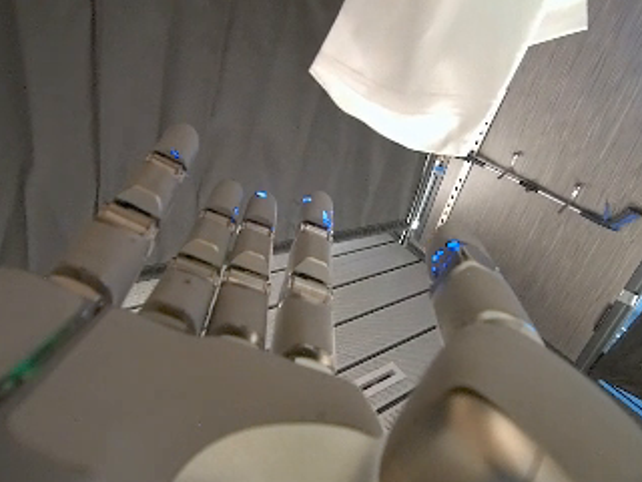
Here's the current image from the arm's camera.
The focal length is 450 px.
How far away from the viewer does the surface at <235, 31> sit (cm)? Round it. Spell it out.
Sixty-seven centimetres.
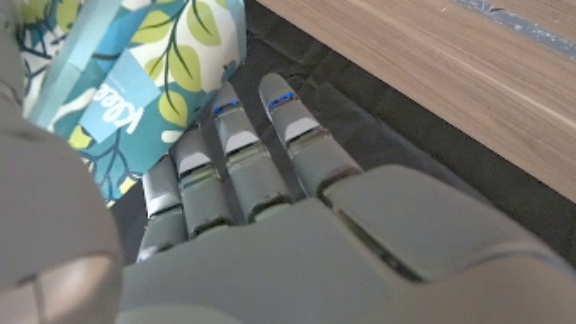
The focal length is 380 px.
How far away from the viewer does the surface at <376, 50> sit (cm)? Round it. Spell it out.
Fifty-five centimetres.
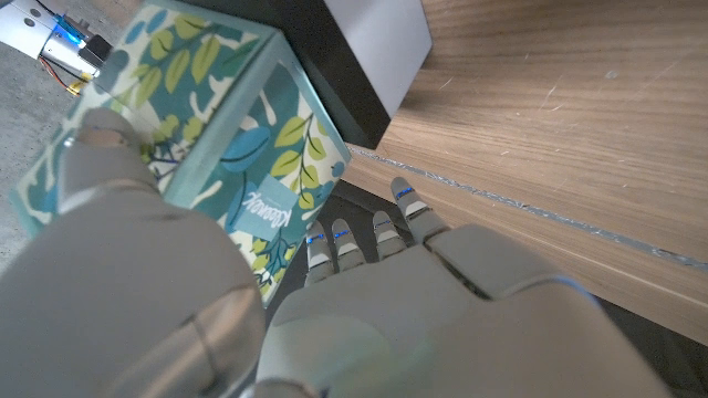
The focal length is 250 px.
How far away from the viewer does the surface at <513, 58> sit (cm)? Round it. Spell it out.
Fifteen centimetres.
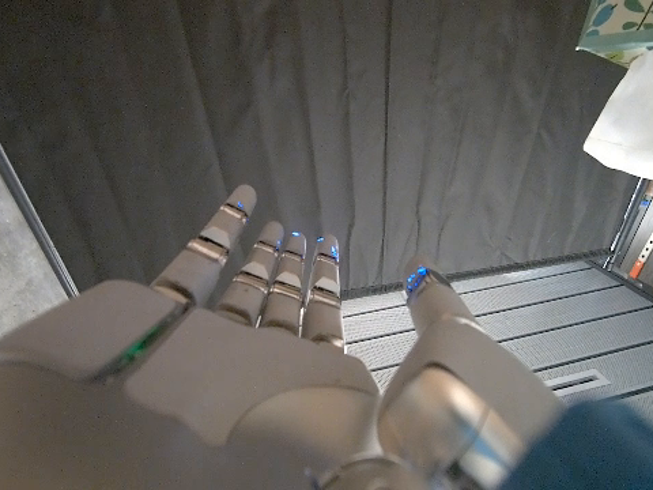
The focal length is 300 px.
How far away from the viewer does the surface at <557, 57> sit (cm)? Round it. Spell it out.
Sixty-nine centimetres.
